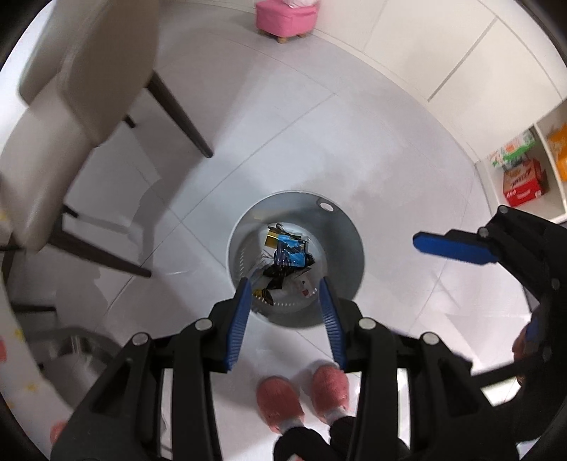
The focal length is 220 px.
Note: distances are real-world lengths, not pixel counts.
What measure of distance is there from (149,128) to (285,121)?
52.4cm

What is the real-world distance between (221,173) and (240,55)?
27.49 inches

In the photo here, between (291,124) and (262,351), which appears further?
(291,124)

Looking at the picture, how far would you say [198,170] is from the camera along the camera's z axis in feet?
2.069

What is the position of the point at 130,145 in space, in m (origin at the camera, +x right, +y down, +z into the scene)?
(-0.581, -0.319, 0.624)

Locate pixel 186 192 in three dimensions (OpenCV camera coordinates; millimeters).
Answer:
(-298, -114, 610)

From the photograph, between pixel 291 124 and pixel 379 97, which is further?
pixel 379 97

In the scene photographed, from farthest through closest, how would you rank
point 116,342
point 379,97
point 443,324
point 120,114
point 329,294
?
point 379,97 → point 443,324 → point 116,342 → point 120,114 → point 329,294

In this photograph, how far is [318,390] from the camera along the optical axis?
1.594 feet

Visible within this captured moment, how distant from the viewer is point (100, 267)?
20.56 inches

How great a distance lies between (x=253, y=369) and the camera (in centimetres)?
52.0

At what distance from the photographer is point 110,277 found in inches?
20.53

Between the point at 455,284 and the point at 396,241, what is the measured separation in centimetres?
35.9

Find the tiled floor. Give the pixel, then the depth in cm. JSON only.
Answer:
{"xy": [354, 149], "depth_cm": 71.2}

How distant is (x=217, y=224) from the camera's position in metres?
0.600

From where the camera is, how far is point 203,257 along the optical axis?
0.575 m

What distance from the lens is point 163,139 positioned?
0.643m

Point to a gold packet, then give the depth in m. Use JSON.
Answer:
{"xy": [271, 238], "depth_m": 0.572}

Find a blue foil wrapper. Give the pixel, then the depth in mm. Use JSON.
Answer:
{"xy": [289, 253], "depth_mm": 556}

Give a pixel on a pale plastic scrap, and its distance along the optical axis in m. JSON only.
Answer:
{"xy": [301, 285], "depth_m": 0.564}

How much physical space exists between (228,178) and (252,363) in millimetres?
548
